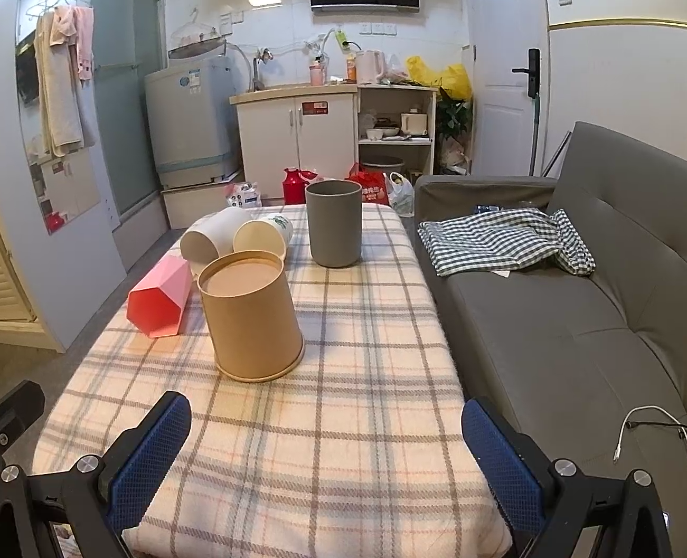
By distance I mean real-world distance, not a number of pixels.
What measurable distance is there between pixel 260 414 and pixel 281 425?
2.1cm

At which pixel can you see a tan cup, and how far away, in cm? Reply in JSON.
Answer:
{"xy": [252, 314], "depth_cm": 23.9}

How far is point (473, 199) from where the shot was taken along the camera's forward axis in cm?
105.1

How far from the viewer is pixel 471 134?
1.95 metres

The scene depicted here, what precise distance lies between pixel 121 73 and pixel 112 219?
0.90 m

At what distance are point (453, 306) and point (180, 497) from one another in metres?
0.70

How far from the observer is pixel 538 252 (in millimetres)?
778

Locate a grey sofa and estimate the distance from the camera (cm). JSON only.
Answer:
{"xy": [592, 317], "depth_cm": 62.1}

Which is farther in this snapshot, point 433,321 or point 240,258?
point 433,321

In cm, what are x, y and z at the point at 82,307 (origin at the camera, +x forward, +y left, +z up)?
(109.9, 116.0, -10.4)

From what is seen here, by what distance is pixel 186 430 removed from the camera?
0.10 meters

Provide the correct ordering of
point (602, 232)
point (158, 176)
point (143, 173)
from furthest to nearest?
point (158, 176) > point (143, 173) > point (602, 232)

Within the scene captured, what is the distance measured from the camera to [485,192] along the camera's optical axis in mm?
1036

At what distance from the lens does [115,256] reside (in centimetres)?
137.4

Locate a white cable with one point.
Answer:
[686, 438]

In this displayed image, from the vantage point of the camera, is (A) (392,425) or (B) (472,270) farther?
(B) (472,270)

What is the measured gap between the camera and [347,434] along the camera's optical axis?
222 millimetres

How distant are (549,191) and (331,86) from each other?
1308mm

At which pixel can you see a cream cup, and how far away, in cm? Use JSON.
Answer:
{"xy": [262, 238], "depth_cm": 41.0}

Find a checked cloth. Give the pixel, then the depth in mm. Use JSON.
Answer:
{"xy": [502, 240], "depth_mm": 858}

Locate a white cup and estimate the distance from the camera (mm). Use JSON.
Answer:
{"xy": [209, 238], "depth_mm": 386}

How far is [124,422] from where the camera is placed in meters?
0.22

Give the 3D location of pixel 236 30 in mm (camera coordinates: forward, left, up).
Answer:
(1706, 720, 1773)
